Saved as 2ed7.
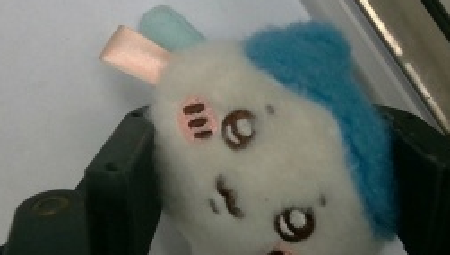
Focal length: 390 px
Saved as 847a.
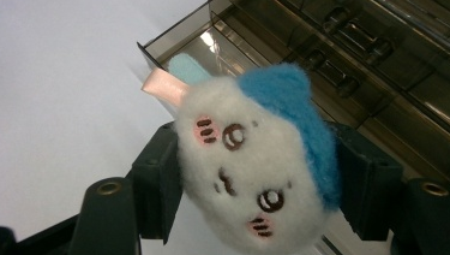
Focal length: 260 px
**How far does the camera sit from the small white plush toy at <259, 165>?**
0.063 metres

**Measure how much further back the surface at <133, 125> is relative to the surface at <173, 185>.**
0.130 metres

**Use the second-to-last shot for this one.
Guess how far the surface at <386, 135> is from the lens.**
0.072 metres

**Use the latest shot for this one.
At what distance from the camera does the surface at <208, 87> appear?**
0.076 metres

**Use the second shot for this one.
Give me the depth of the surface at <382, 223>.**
0.066 metres

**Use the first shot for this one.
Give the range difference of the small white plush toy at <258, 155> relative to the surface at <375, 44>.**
-0.049 metres

